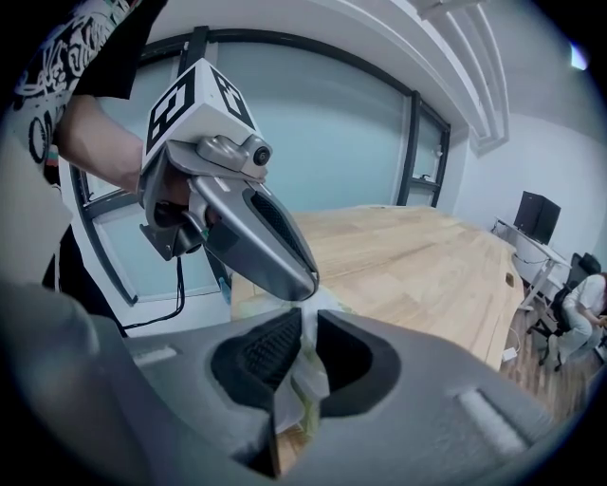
<question>Depth to the spot at (294, 293), please. (Unit: meters)</question>
<answer>0.108m</answer>
<question>Is the spot at (439, 261) in front of the spot at (397, 147), as seen from the camera? Return a boolean.</question>
<answer>true</answer>
<question>Between the spot at (439, 261) and the spot at (397, 147), what's the distance? (Unit: meters)</question>
<answer>1.263m</answer>
<question>I need the depth offset of the spot at (421, 148) relative to the spot at (356, 233), please. (Unit: meters)</question>
<answer>0.720m</answer>
